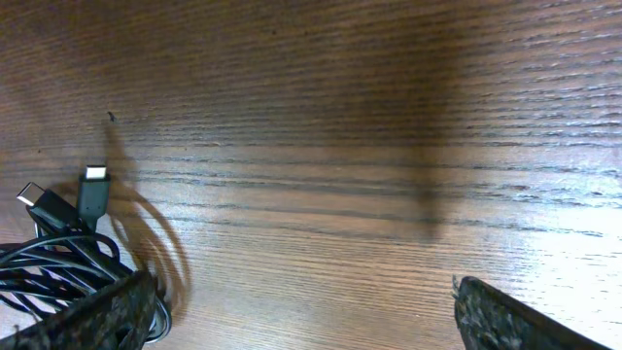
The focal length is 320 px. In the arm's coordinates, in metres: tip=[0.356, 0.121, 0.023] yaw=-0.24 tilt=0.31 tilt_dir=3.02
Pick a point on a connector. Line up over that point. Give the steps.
Connector: pixel (95, 179)
Spot straight below the gripper: (333, 229)
Error right in the picture ≈ -0.114 m
Error up in the picture ≈ 0.005 m
Picture right, in the arm's axes = (cos(yaw), sin(yaw)) = (cos(-0.24), sin(-0.24)) = (0.971, -0.238)
Picture up, in the arm's axes = (-sin(yaw), cos(yaw)) = (0.238, 0.971)
Move = error right × picture right + error up × picture up = -0.114 × (0.971, -0.238) + 0.005 × (0.238, 0.971) = (-0.110, 0.032) m
Goal = tip + move = (0.356, 0.121) + (-0.110, 0.032) = (0.246, 0.153) m
Length of the move = √((-0.110)² + 0.032²) = 0.115 m
Lined up before the move (within 0.02 m)? 0.115 ≥ 0.02, so no
